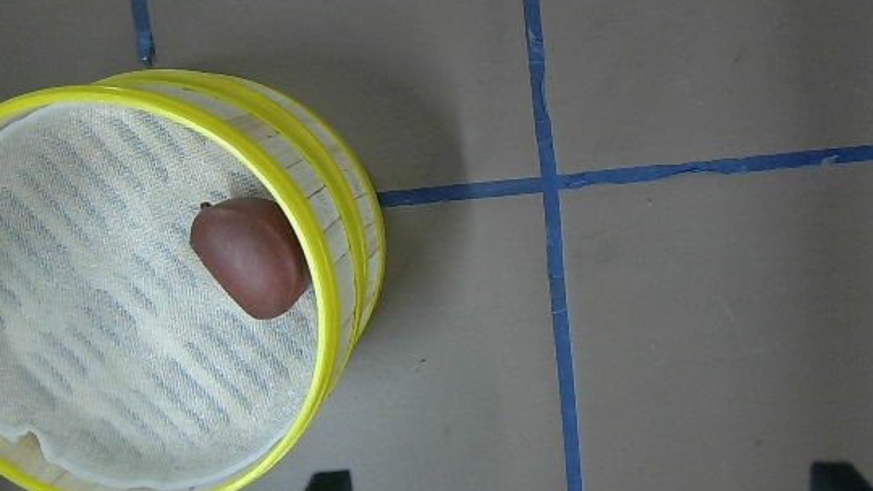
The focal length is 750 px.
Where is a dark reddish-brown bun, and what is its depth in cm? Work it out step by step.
Position in the image: (251, 257)
Endpoints: (219, 203), (290, 309)
Apparent size = √((290 − 219)² + (309 − 203)²) = 128 px
Physical size ≈ 6.4 cm
Depth = focal length × physical size ÷ apparent size = 750 × 6.4 ÷ 128 = 37.5 cm
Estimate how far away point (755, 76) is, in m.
0.467
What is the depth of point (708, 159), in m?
0.475
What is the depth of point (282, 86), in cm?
47.2
